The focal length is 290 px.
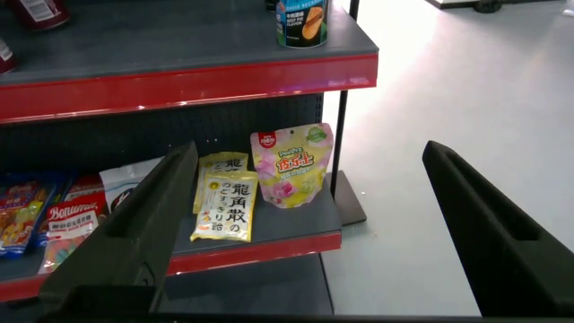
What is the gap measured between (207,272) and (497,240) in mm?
1071

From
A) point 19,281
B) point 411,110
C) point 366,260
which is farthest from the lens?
point 411,110

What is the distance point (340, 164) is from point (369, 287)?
2.012 feet

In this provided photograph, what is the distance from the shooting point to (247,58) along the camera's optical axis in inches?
13.56

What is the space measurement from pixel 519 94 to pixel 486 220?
2379 millimetres

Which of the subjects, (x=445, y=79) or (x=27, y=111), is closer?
(x=27, y=111)

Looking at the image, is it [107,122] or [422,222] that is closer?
[107,122]

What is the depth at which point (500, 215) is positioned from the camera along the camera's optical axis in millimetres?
89

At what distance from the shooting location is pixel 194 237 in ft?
2.138

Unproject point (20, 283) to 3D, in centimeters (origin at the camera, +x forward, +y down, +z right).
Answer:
(61.2, 24.9, -55.4)

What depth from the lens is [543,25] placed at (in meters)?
2.575

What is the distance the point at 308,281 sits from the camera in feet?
3.303

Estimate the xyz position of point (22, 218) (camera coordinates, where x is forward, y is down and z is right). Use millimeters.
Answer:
(675, 128, -607)

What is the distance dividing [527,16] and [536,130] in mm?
1669

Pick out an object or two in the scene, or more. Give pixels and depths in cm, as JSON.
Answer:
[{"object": "pink bag", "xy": [291, 166], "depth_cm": 64.5}]

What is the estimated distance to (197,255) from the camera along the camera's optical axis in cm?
64.5

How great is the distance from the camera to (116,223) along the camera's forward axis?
0.081m

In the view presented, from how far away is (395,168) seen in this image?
4.935 feet
